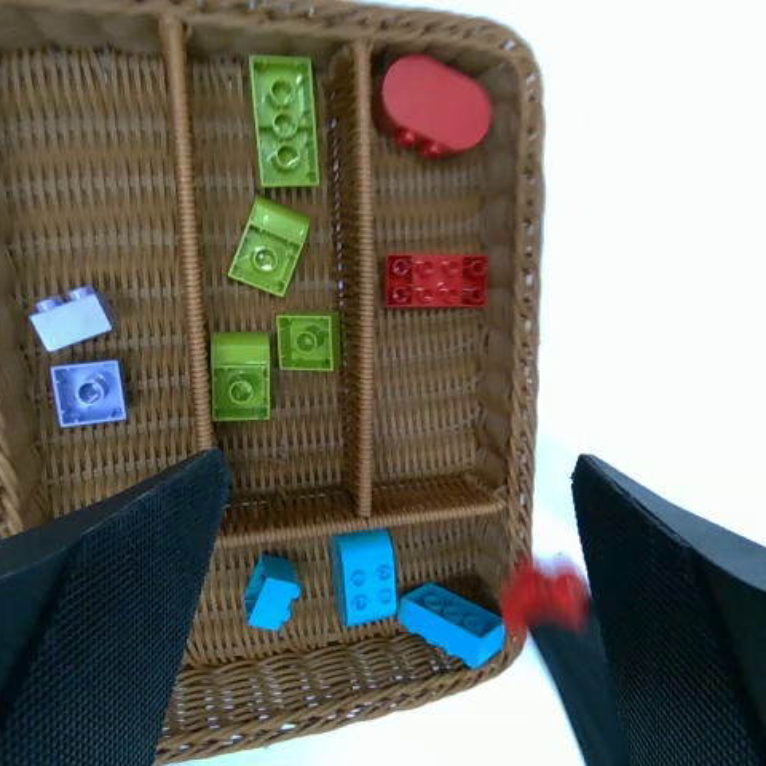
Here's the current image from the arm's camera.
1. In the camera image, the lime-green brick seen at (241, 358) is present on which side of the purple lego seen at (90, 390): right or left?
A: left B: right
B: right
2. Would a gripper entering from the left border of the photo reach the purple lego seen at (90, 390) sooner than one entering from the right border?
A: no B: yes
B: yes
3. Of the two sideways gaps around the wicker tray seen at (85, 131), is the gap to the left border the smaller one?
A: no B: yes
B: yes
